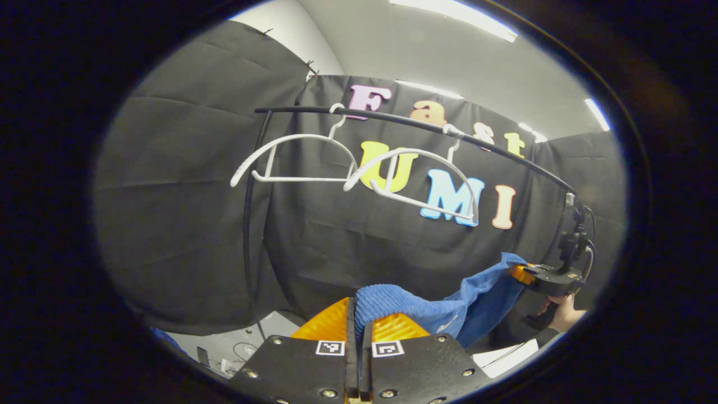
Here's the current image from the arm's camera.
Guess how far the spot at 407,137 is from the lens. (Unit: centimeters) Roughly 99.3 centimeters from the viewpoint.
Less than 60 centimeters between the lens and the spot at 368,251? no
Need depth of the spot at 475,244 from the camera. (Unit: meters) Estimated at 0.888 meters.
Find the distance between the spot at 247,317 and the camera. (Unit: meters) Estimated at 0.748 meters.
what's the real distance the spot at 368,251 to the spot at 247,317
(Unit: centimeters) Looks like 93.2 centimeters.
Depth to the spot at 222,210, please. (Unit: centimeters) Estimated at 67.4 centimeters.
